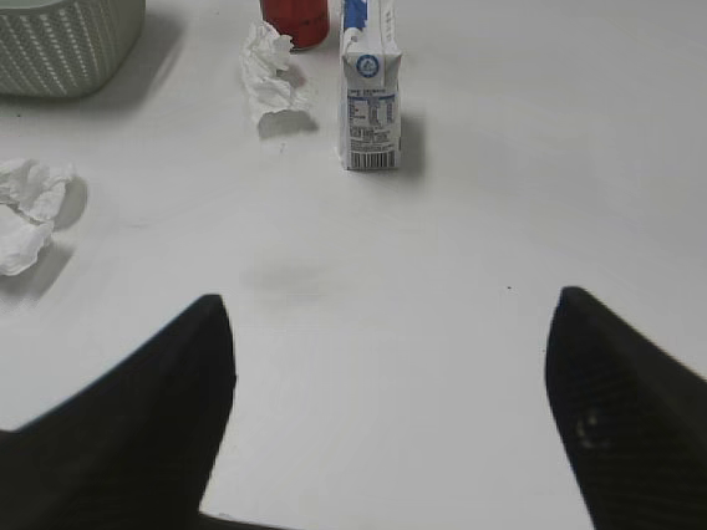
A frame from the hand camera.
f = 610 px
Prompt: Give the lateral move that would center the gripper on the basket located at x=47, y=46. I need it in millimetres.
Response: left by 233

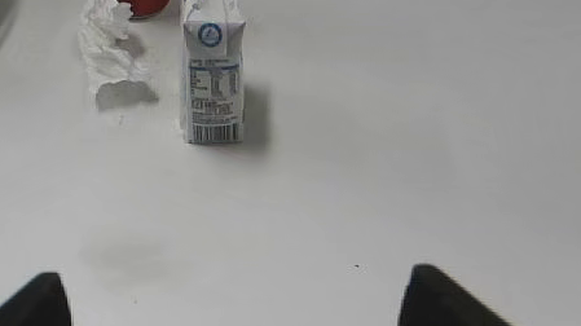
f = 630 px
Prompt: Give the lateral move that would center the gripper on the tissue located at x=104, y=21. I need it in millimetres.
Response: left by 93

